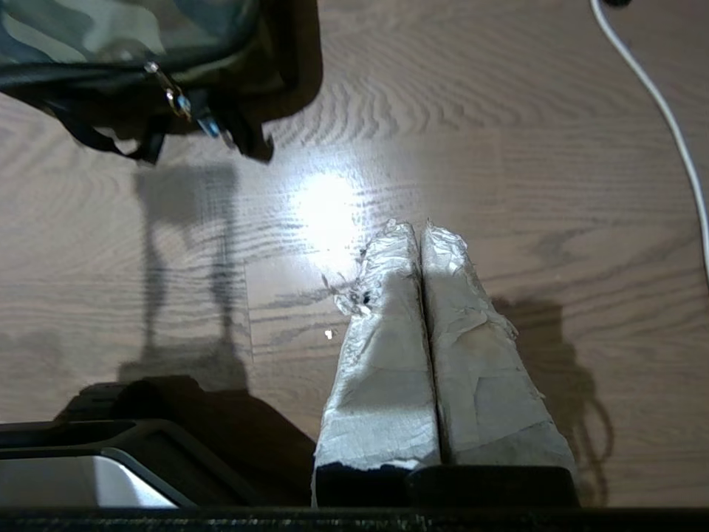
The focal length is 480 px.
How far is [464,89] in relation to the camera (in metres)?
0.561

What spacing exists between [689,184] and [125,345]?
70.8cm

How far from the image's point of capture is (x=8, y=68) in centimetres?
43.4

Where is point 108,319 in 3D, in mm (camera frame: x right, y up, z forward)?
(-309, -67, 611)

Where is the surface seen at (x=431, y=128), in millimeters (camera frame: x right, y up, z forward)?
(93, 164, 566)

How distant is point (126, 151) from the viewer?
23.95 inches

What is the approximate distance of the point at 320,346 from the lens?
582 mm

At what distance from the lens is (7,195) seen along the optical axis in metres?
0.627

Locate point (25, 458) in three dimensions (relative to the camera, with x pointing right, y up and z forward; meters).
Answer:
(-0.239, -0.140, 0.353)

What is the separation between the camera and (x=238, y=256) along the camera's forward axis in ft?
1.940

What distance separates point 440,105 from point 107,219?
43.7 cm

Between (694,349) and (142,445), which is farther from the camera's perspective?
(694,349)

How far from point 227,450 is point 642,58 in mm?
684

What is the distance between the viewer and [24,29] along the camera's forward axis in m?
0.436

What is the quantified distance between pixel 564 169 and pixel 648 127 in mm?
108

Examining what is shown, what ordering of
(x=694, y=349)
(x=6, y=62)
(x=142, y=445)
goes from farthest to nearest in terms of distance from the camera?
(x=694, y=349) > (x=6, y=62) > (x=142, y=445)

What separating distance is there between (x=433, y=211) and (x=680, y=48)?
34.4cm

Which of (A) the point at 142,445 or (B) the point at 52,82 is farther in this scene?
(B) the point at 52,82

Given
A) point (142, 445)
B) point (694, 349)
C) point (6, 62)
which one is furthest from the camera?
point (694, 349)

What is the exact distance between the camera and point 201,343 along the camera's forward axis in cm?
59.6

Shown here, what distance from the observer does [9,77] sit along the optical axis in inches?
17.16

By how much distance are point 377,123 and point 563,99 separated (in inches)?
8.67

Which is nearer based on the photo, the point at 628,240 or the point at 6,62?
the point at 6,62
